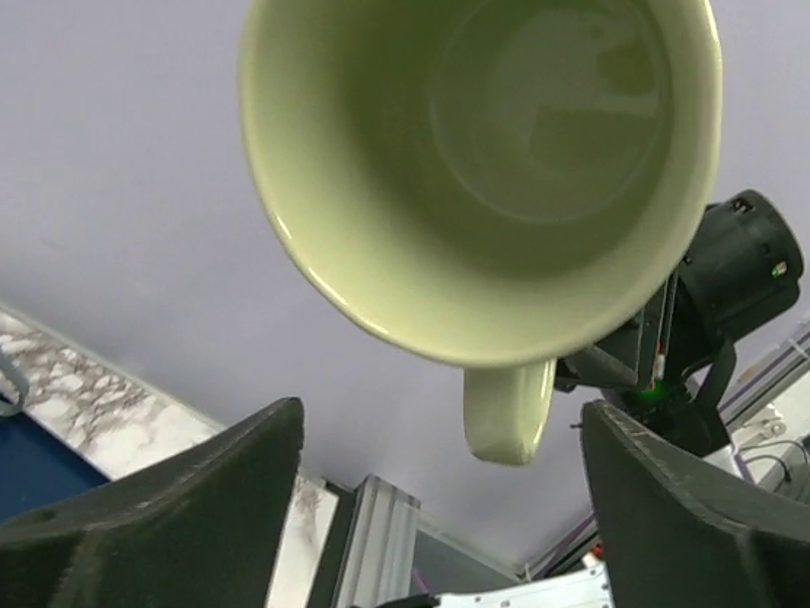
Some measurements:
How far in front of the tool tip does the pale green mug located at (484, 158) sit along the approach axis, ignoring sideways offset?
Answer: About 0.061 metres, forward only.
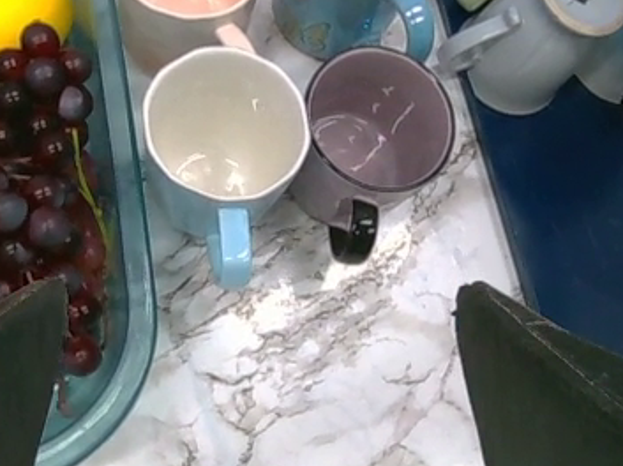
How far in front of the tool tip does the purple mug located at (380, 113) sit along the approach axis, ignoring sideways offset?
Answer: About 0.256 metres, forward only.
